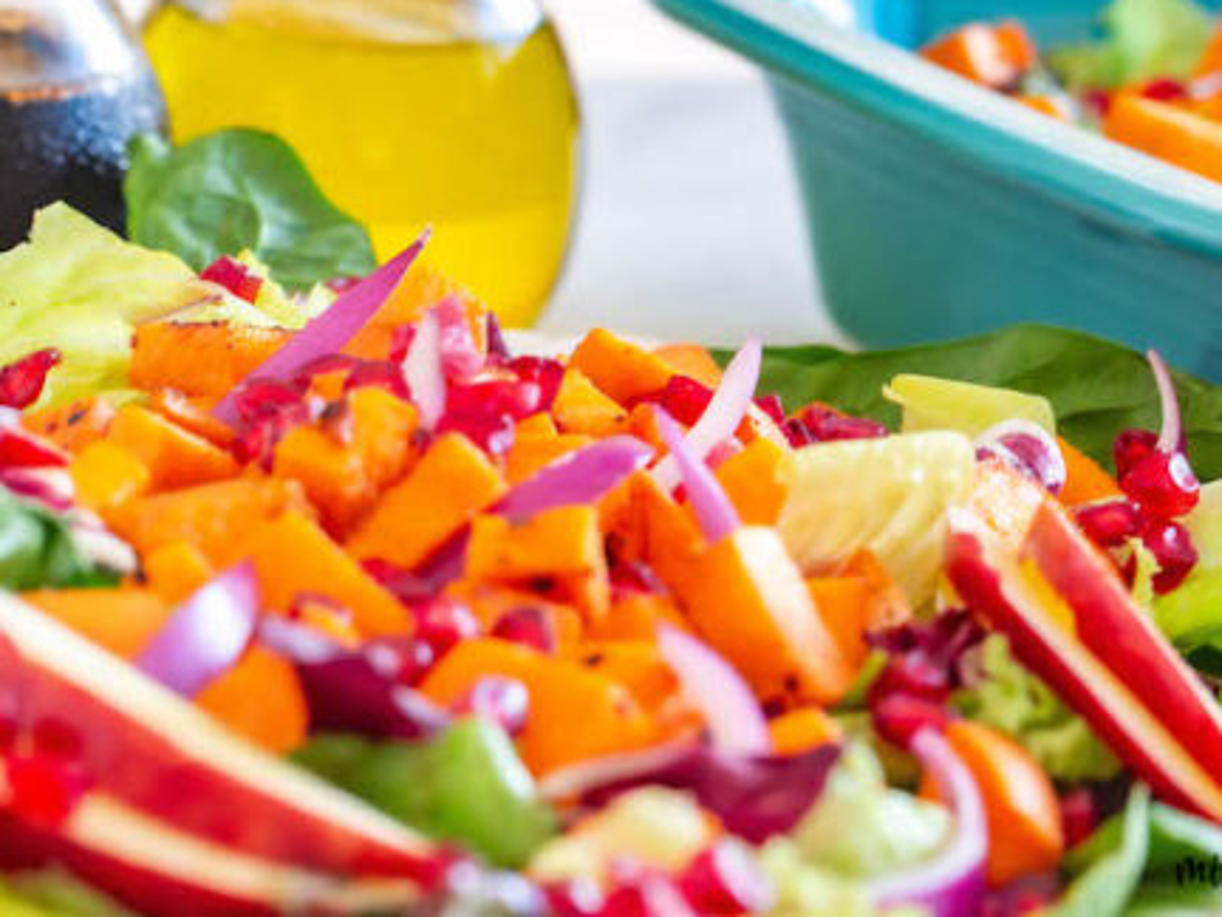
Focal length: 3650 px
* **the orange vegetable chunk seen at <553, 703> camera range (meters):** 0.48
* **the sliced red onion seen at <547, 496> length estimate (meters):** 0.04
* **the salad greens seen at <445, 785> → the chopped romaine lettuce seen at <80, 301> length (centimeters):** 21
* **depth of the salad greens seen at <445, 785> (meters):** 0.46
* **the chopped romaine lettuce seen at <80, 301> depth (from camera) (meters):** 0.64
